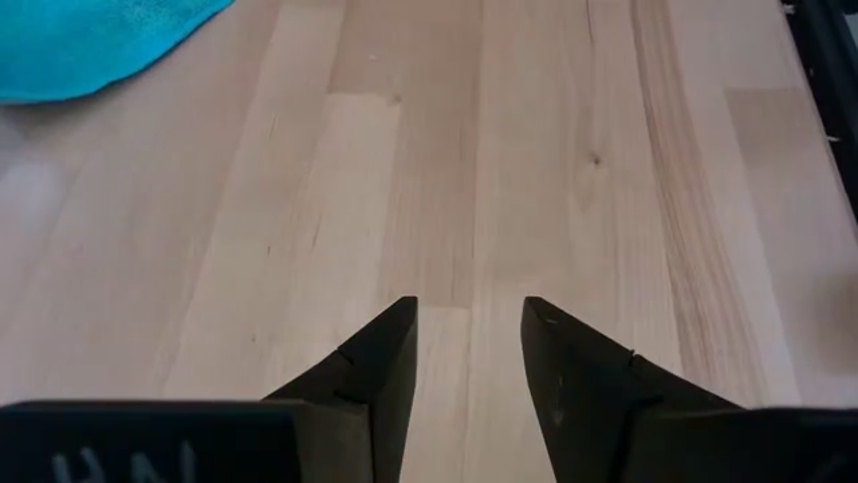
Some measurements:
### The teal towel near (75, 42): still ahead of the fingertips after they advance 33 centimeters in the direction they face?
no

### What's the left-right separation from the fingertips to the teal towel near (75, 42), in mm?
256 millimeters to the left

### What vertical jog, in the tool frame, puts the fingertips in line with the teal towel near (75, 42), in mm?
86 millimeters up

